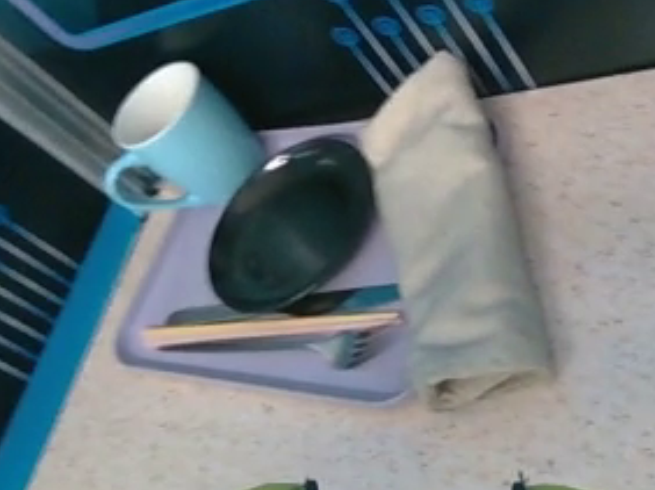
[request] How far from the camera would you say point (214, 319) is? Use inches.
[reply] Roughly 27.1 in.
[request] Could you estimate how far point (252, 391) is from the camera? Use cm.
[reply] That's 64.2 cm.
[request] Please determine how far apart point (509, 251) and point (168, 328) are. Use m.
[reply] Roughly 0.298 m in a straight line.
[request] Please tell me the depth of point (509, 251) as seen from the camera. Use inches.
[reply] That's 21.1 in.
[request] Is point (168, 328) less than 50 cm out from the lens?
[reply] No.
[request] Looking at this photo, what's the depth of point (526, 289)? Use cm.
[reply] Depth: 52.4 cm.
